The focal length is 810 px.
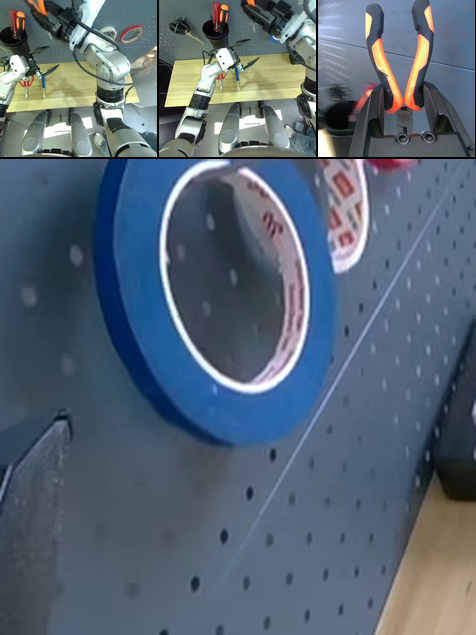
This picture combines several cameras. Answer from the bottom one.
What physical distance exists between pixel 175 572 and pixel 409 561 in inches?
8.27

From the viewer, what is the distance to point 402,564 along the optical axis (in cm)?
44.8

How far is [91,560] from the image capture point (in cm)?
24.4

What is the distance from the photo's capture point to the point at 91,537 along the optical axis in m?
0.24

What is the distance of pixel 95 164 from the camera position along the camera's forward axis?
10.11 inches

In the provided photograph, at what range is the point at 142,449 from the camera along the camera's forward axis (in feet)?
0.88

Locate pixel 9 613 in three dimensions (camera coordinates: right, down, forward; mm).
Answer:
(-26, 25, 93)

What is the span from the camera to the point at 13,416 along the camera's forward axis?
0.22 metres

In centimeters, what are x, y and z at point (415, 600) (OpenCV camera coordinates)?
(9.5, 10.9, 42.5)

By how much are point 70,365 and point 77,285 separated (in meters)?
0.03

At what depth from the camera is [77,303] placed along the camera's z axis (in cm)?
24.6

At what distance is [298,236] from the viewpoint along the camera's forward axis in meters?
0.30

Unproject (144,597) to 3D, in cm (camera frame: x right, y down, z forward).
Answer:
(-3.0, 6.5, 26.3)

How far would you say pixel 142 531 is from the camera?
264 mm
